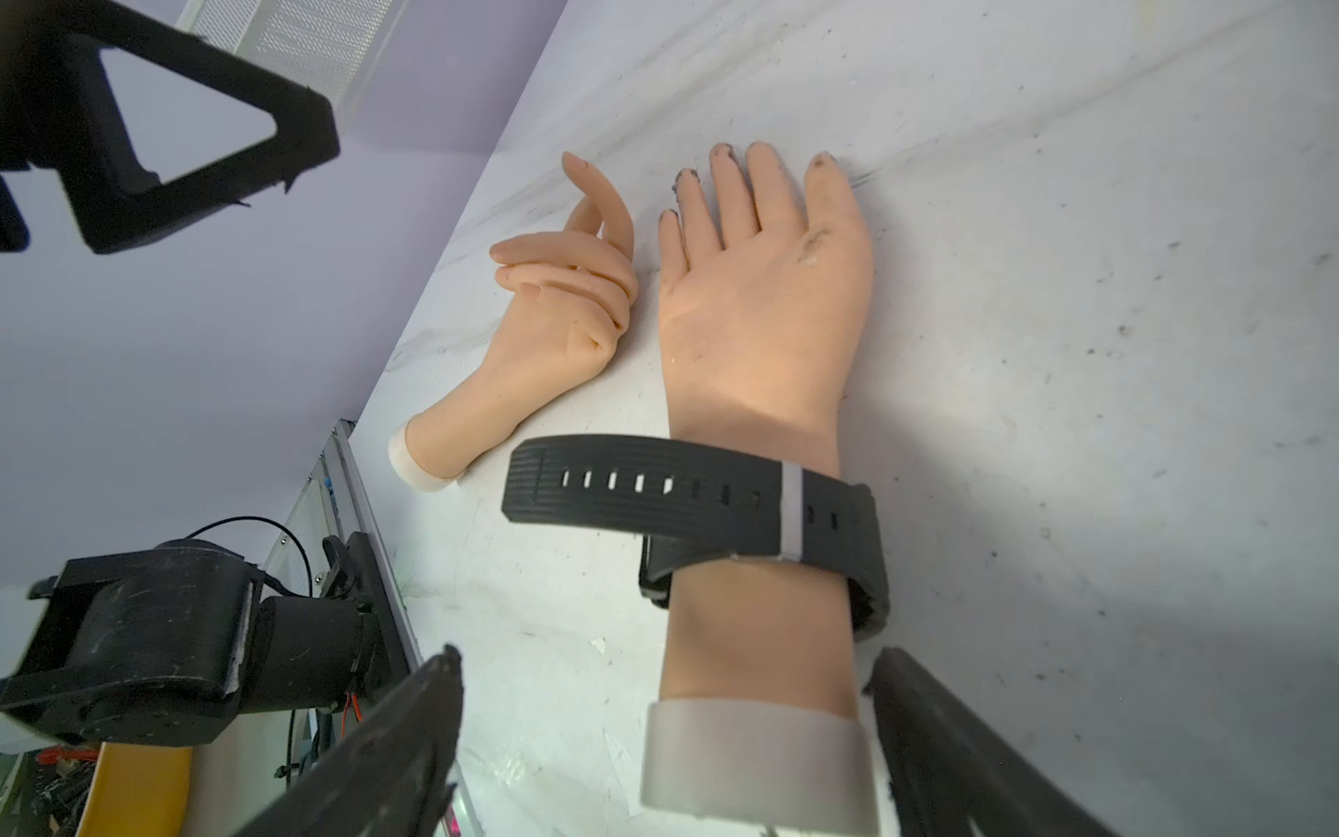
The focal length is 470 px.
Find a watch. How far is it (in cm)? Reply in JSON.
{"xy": [713, 503], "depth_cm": 10.7}
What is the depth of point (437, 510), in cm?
33.8
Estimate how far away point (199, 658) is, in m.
0.23
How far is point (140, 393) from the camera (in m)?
0.45
